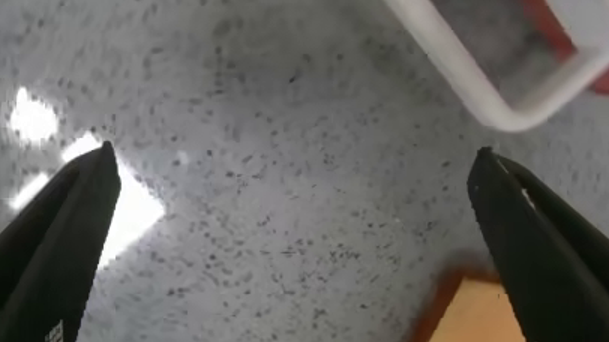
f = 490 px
[INFO] viewer distance to the handle seen at (438, 38): 18.2cm
[INFO] point (153, 194) camera depth: 22.0cm
[INFO] point (243, 86) or point (518, 267) in front: point (518, 267)
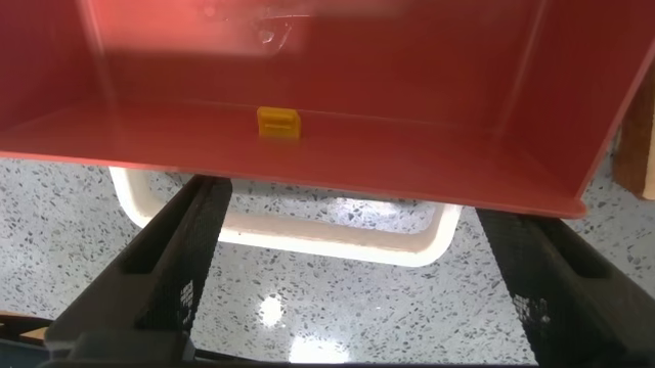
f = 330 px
[INFO] viewer distance to the handle seen at (338, 240): 16.8cm
[INFO] point (405, 293) camera depth: 20.3cm
[INFO] point (535, 284) or point (88, 228) in front: point (535, 284)
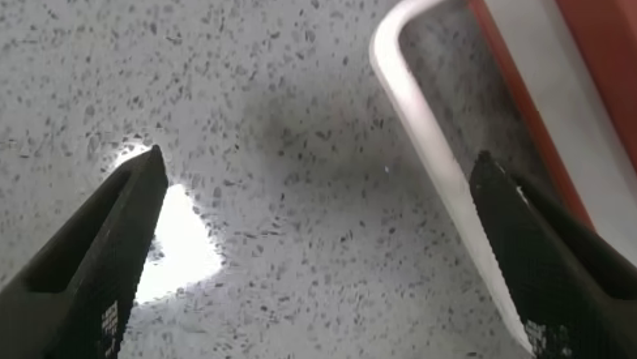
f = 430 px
[INFO] viewer distance to point (259, 238): 20.1cm
[INFO] point (514, 266) camera depth: 10.4cm
[INFO] point (357, 240) or the white loop handle seen at (432, 148) in front: the white loop handle seen at (432, 148)
